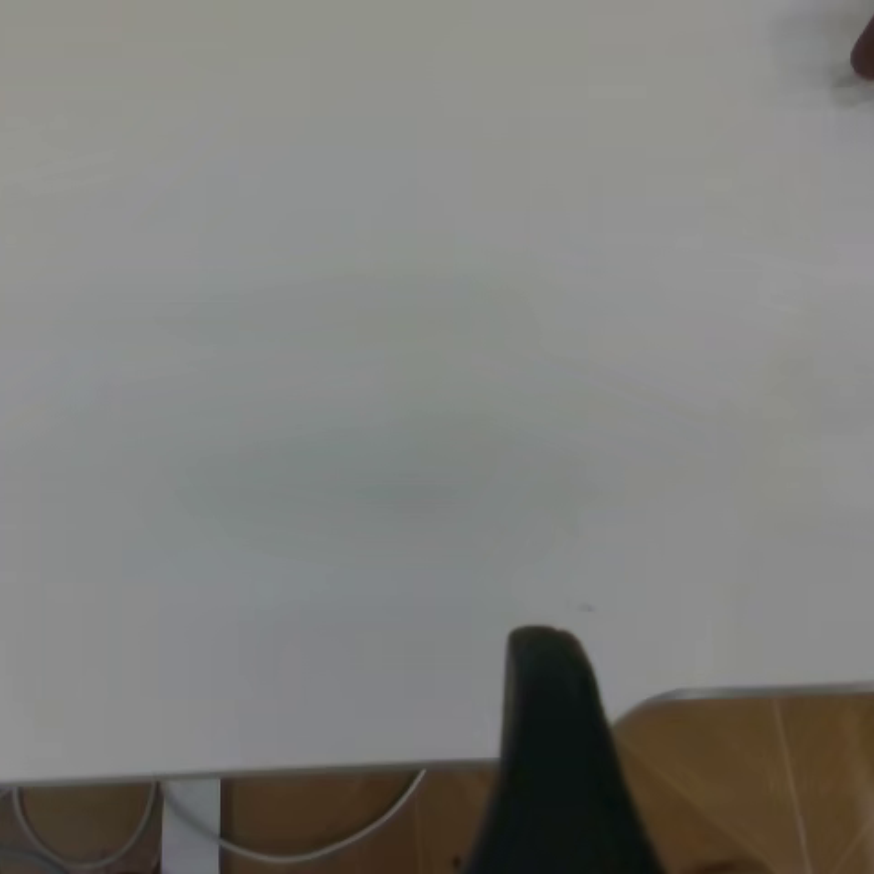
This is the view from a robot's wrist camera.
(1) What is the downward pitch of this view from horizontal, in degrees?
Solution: 65
